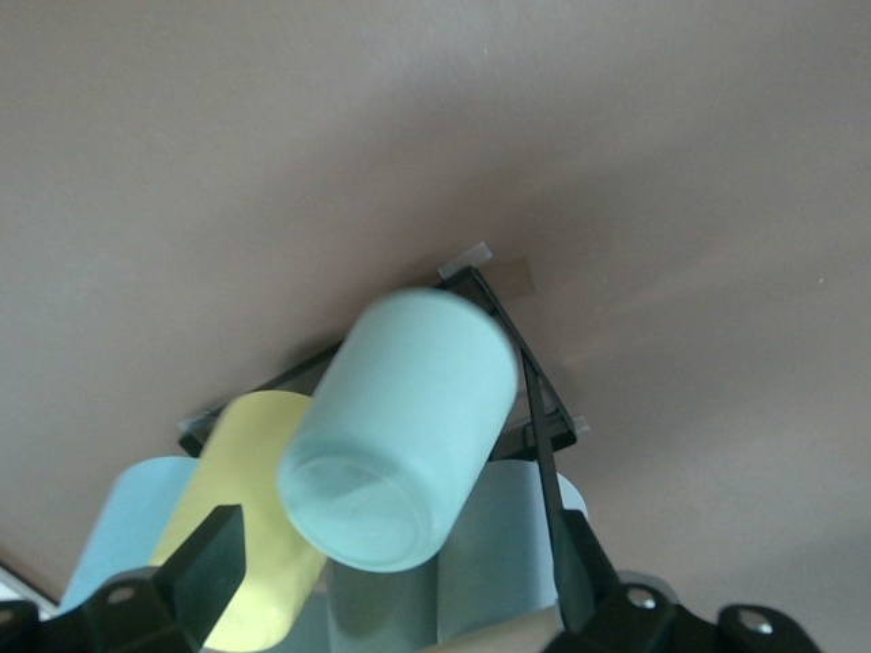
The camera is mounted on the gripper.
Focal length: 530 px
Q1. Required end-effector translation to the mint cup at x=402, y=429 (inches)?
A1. Left 0 inches, up 1 inch and forward 0 inches.

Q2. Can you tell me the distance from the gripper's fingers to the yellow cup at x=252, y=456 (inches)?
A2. 3 inches.

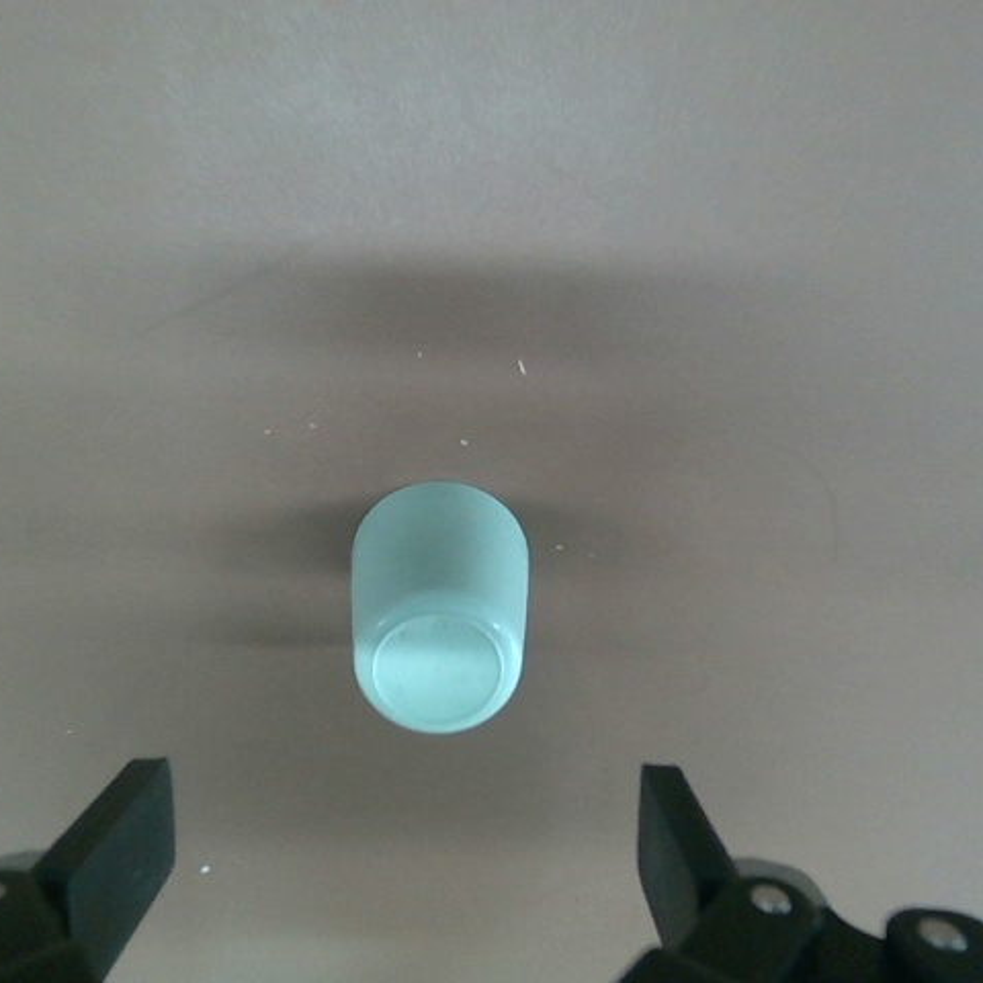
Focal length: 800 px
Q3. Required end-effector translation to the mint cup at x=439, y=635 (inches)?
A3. Right 0 inches, up 0 inches and forward 4 inches.

